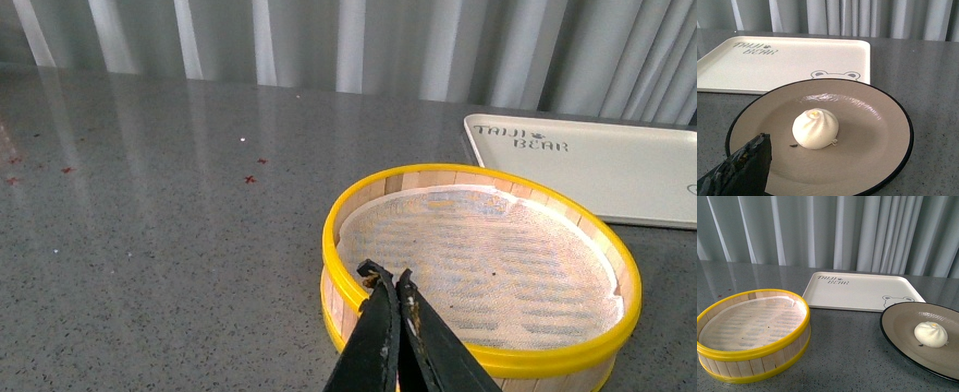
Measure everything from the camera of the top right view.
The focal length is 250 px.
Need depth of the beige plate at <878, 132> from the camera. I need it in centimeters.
32.5 centimeters
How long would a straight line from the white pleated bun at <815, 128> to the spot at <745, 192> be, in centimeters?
21.9 centimeters
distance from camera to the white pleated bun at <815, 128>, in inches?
11.9 inches
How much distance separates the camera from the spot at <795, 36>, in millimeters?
722 millimeters
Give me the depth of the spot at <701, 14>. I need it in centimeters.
77.2 centimeters
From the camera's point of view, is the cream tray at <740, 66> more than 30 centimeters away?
Yes
